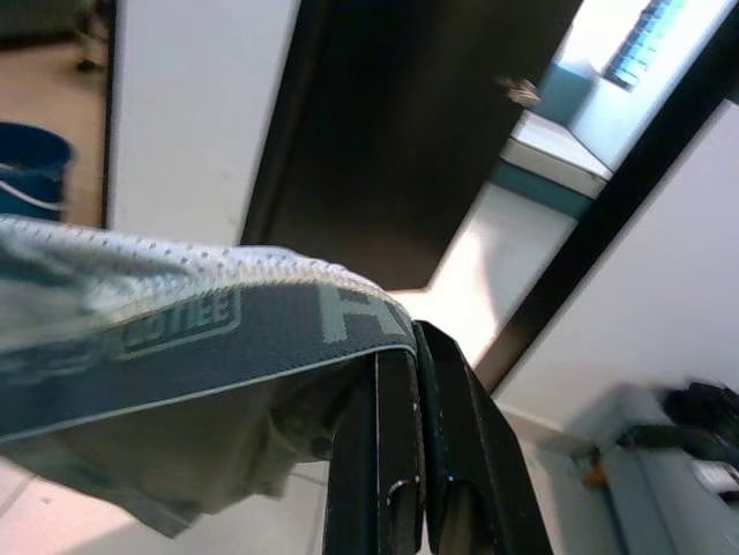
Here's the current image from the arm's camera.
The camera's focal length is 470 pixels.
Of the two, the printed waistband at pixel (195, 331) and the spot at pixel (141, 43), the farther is the spot at pixel (141, 43).
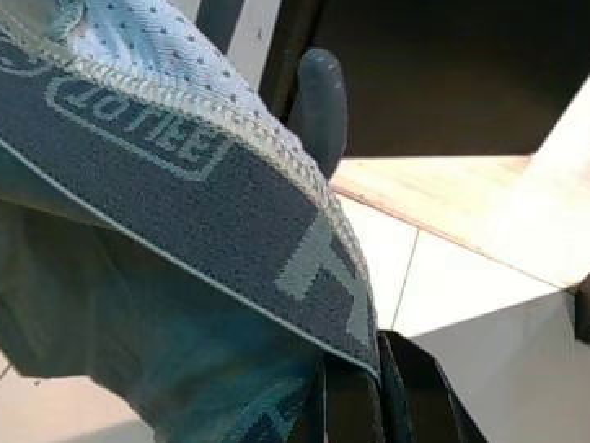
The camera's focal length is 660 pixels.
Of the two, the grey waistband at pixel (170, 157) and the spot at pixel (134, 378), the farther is the spot at pixel (134, 378).
